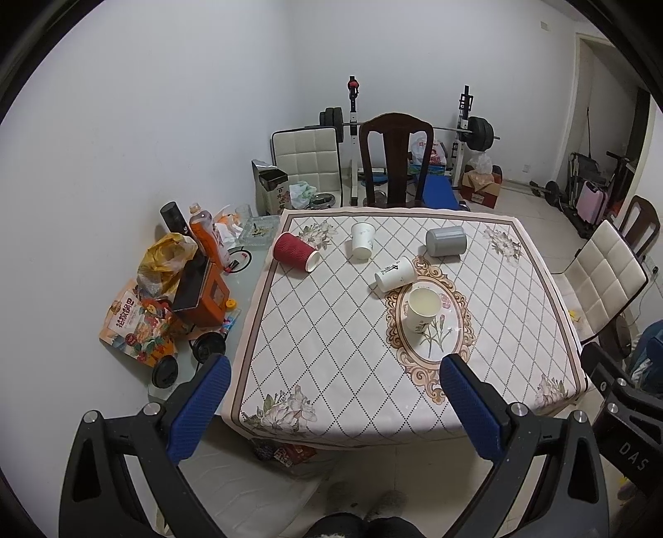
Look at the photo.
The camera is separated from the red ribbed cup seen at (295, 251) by 657 millimetres.
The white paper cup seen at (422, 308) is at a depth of 489 millimetres.
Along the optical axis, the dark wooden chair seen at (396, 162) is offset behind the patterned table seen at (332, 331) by 706 millimetres.
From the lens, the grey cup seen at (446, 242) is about 638 millimetres away.
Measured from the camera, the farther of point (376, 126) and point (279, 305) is point (376, 126).
